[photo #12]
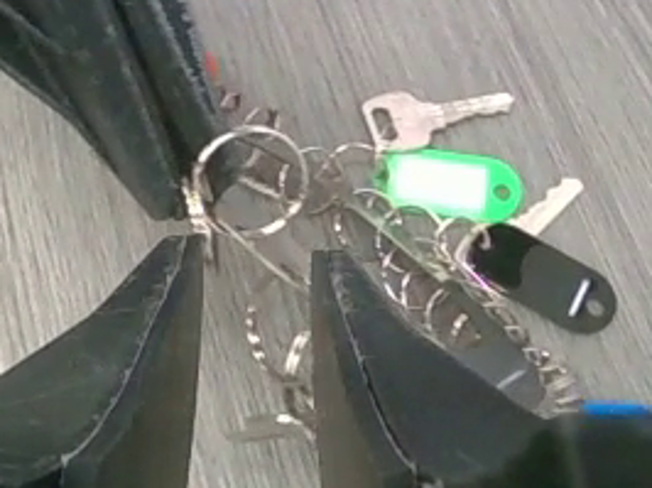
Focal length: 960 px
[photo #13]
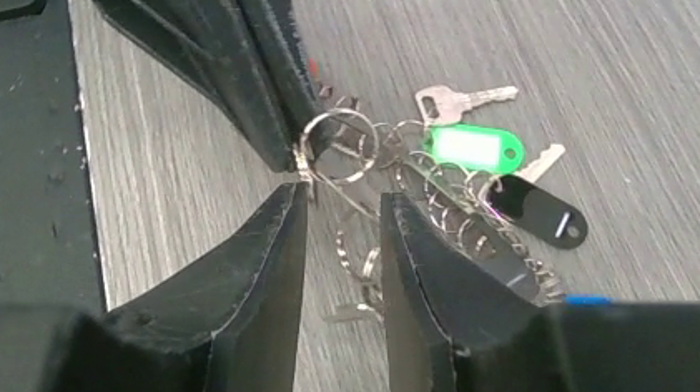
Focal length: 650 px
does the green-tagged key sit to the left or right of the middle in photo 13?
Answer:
Right.
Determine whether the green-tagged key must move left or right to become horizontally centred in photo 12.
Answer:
Left.
